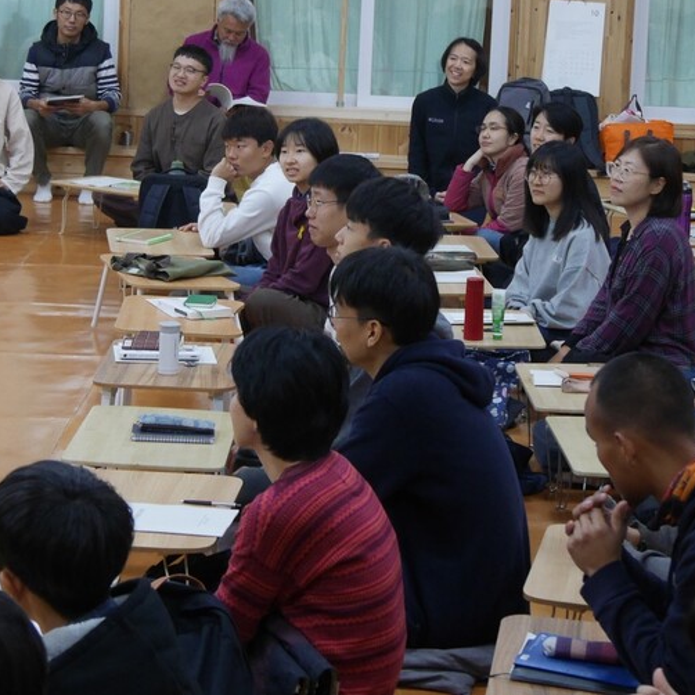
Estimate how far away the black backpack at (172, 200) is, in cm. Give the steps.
Edge pixels: (139, 188), (205, 188)
Physical span ≈ 32.8 cm
Span in pixels = 205 − 139 = 66 px
Focal length ≈ 1630 px
Distance = focal length × physical span ÷ span in pixels = 1630 × 32.8 ÷ 66 = 810.1 cm
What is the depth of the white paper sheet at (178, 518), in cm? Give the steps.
Edge pixels: (130, 508), (237, 515)
Physical span ≈ 21.4 cm
Span in pixels = √((237 − 130)² + (515 − 508)²) = 107 px
Distance = focal length × physical span ÷ span in pixels = 1630 × 21.4 ÷ 107 = 326.0 cm
